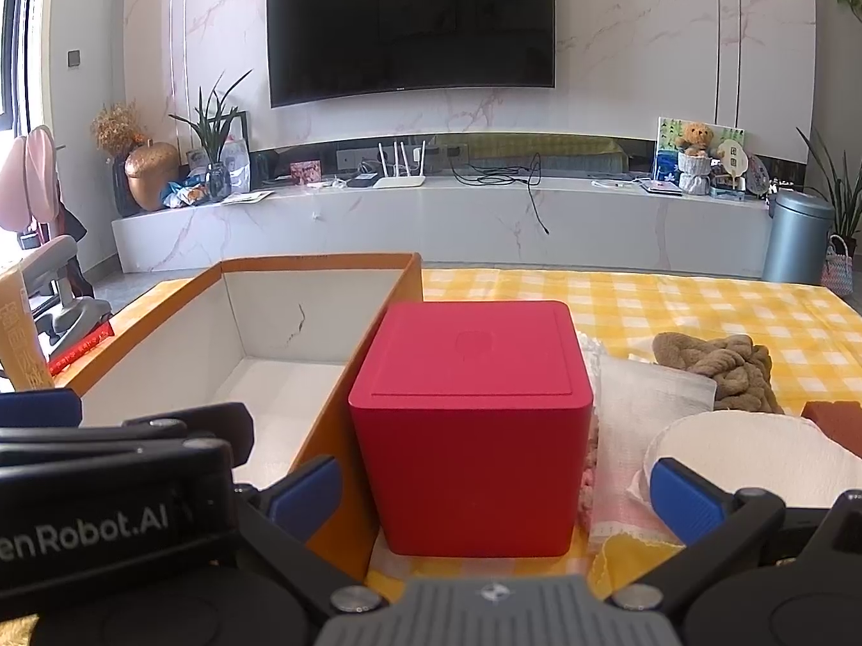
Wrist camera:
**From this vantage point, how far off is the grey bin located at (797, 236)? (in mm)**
1419 millimetres

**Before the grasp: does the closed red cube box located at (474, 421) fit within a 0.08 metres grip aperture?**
nope

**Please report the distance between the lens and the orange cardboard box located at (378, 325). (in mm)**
282 millimetres

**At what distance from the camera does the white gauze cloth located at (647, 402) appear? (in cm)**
31.0 centimetres

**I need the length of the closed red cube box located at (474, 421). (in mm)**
156 millimetres

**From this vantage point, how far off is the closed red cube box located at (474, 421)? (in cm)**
21.3 centimetres

